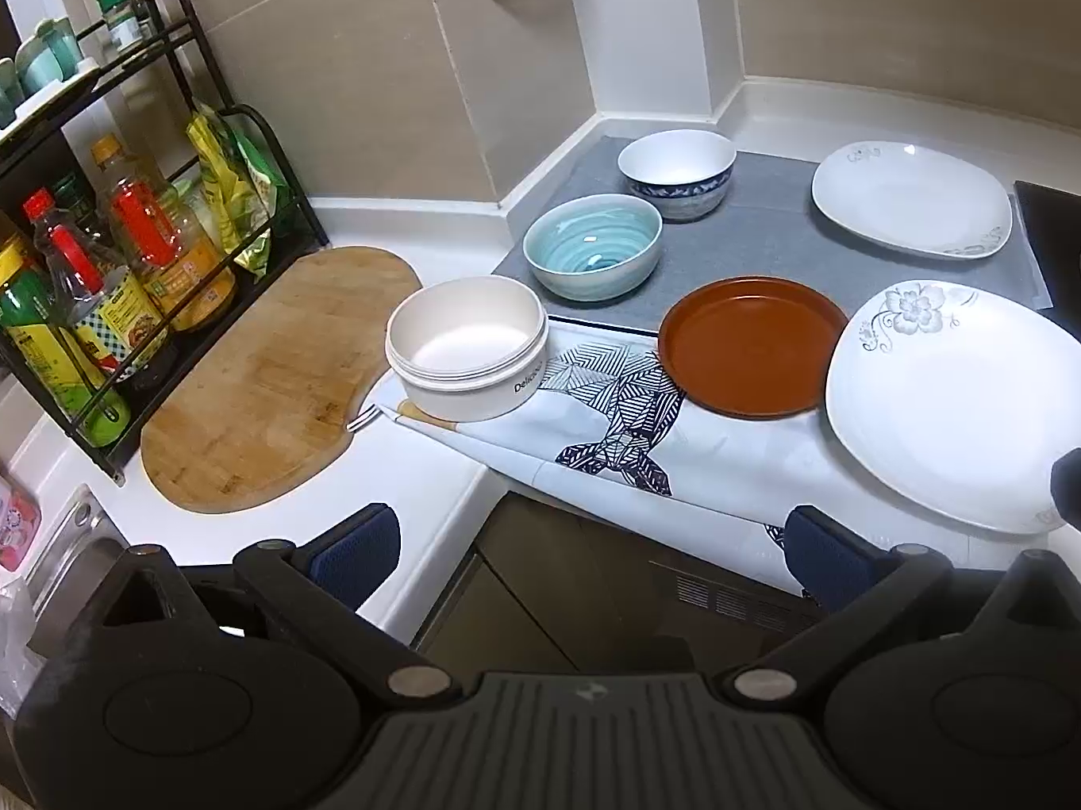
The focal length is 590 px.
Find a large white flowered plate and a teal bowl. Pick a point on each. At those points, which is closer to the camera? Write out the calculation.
Large white flowered plate: at (967, 401), depth ≈ 36.1 cm
Teal bowl: at (592, 247), depth ≈ 55.7 cm
Compare the depths: 36.1 < 55.7
Closer to the camera: large white flowered plate
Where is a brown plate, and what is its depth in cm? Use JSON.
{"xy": [752, 346], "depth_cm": 44.3}
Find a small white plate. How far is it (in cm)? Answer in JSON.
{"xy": [911, 211], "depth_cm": 51.9}
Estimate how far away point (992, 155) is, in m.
0.596
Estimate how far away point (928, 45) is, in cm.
57.2
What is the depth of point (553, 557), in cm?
52.2
